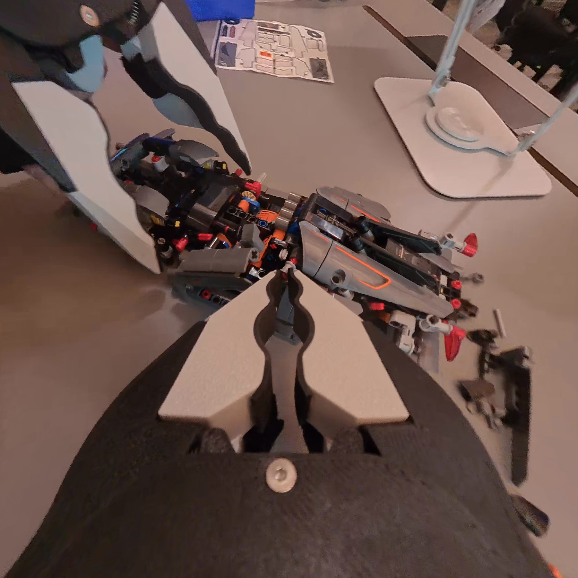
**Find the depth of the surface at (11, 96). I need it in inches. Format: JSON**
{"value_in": 4.0}

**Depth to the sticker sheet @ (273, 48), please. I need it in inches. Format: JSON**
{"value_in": 14.8}

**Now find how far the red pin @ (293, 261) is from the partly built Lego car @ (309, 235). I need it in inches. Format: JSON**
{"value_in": 0.7}

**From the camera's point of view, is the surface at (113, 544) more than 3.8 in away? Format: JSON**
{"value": false}

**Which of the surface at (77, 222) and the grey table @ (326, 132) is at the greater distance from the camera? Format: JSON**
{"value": "grey table @ (326, 132)"}

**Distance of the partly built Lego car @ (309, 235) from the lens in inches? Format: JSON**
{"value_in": 5.8}

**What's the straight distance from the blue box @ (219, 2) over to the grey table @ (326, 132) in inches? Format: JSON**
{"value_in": 10.6}

